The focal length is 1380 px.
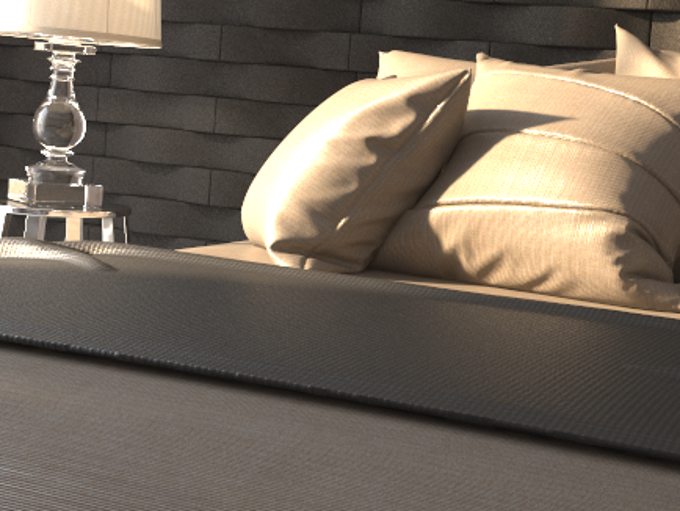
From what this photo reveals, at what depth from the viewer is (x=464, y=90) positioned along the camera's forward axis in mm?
2373

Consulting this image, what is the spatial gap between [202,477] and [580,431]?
0.37m

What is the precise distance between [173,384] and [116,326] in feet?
0.62

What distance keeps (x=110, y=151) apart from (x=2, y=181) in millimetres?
401

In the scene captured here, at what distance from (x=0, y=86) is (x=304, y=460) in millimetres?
3070

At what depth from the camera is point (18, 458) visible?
4.75 ft

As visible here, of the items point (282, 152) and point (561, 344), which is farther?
point (282, 152)

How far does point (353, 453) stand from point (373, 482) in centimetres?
6

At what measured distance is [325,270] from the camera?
2.37 meters

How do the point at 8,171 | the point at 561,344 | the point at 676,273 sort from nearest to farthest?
the point at 561,344
the point at 676,273
the point at 8,171

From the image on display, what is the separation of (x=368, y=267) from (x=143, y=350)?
920 mm

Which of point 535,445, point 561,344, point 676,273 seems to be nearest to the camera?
point 535,445

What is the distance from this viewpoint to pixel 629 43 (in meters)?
2.78

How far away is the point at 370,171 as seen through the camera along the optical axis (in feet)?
7.86

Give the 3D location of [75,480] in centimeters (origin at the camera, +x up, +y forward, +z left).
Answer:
(-22, 140, 25)

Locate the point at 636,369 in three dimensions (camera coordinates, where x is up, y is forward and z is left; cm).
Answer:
(-13, 160, -35)

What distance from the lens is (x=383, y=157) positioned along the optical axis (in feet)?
7.88

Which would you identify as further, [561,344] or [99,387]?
[561,344]

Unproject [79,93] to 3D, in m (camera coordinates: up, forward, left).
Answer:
(0.47, 4.07, 0.74)

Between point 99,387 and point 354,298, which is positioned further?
point 354,298

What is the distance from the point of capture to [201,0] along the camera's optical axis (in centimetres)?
386

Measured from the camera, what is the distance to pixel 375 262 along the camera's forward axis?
248 centimetres

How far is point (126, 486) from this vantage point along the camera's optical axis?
1.38 metres
